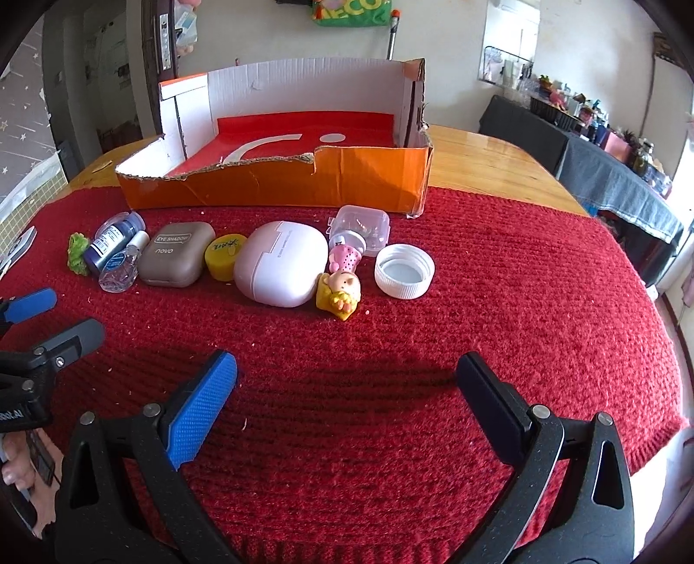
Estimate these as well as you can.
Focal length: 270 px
Depth-wise, how much farther is the orange box at pixel x=278, y=187 than point x=518, y=382? Use centimeters.
=> 6.6 cm more distance.
So how far away from us is point x=511, y=399 in this picture? Use centimeters.
=> Maybe 7.0 cm.
Camera distance of point x=283, y=459? Use centimeters.
=> Estimated at 7.8 cm.
Work out how far point x=511, y=399 is from the orange box at pixel x=278, y=187. Use centimeters.
=> About 17.4 cm, straight-line.
Compute the depth of point x=204, y=451 in camera coordinates. Use centimeters.
=> 7.5 cm from the camera.
